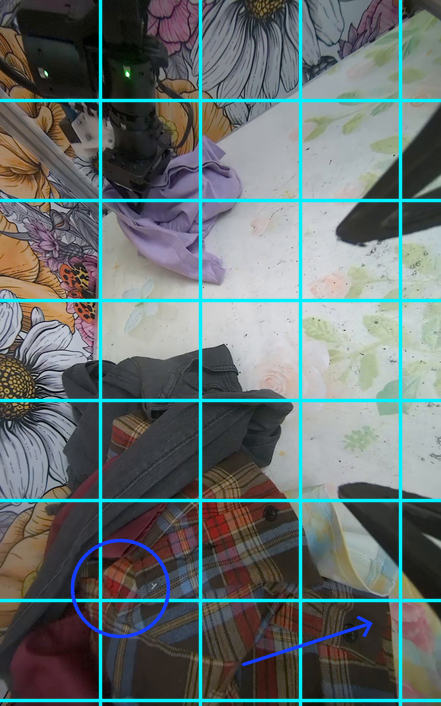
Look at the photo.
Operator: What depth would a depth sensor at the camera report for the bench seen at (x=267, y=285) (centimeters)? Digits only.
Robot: 38.8
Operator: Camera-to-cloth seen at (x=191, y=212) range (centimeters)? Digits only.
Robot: 43.5
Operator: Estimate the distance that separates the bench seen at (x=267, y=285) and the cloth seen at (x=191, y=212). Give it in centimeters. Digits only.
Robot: 19.0
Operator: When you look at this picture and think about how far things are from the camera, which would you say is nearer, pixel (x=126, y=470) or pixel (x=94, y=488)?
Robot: pixel (x=126, y=470)
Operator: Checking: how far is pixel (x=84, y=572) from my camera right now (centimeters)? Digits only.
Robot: 23.8
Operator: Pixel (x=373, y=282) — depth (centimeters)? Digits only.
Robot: 32.0
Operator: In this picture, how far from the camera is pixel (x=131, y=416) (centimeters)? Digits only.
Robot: 29.6
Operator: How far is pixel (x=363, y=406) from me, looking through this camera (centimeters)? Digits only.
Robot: 28.4
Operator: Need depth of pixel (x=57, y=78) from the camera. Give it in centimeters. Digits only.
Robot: 27.6
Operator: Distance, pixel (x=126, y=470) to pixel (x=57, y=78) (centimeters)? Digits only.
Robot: 42.9
